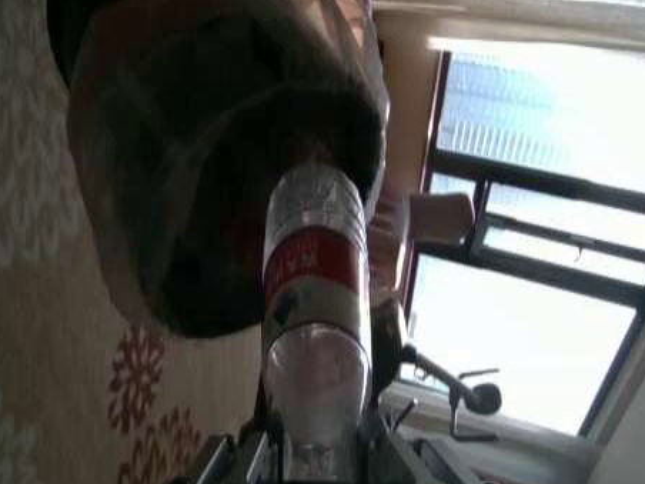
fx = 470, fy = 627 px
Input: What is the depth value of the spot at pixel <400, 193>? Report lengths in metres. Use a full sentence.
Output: The estimated depth of the spot at pixel <400, 193> from the camera is 3.570 metres.
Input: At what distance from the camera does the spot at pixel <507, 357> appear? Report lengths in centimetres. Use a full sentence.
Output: In camera coordinates, the spot at pixel <507, 357> has a depth of 431.7 centimetres.
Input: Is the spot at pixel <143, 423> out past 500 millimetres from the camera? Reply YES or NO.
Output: YES.
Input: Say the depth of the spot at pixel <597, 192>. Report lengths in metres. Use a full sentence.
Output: In this image, the depth of the spot at pixel <597, 192> is roughly 3.482 metres.
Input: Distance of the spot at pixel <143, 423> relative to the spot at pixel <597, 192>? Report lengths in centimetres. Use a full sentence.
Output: Between the spot at pixel <597, 192> and the spot at pixel <143, 423>, the distance is 344.0 centimetres.
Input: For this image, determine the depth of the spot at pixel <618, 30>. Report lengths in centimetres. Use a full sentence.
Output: Along the camera's viewing axis, the spot at pixel <618, 30> is 278.9 centimetres out.
